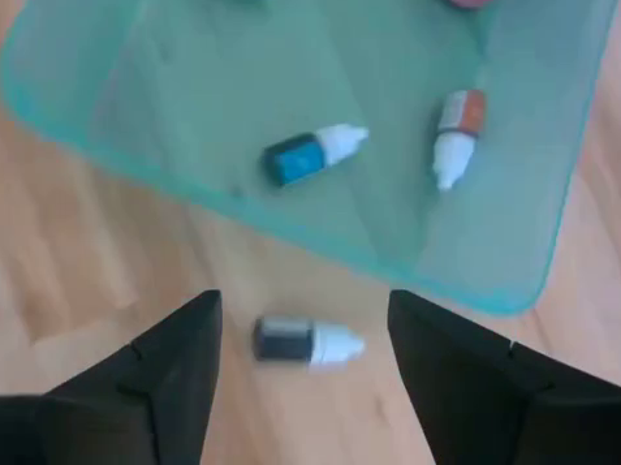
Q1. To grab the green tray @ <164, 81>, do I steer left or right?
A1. For alignment with the green tray @ <164, 81>, the direction of travel is left.

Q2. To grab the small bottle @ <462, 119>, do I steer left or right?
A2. For alignment with the small bottle @ <462, 119>, the direction of travel is right.

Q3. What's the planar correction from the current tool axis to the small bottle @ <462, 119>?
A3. The in-plane displacement from the gripper axis to the small bottle @ <462, 119> amounts to 0.081 meters right and 0.037 meters up.

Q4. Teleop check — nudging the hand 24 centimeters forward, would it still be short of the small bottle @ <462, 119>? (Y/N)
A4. N

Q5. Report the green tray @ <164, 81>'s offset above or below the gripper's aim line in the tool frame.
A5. The TCP, moving up or down in the gripper's own frame to center on the green tray @ <164, 81>, needs to go 0.053 meters up.

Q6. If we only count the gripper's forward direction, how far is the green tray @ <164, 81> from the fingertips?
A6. The along-axis distance from the fingertips to the green tray @ <164, 81> works out to 0.110 meters.

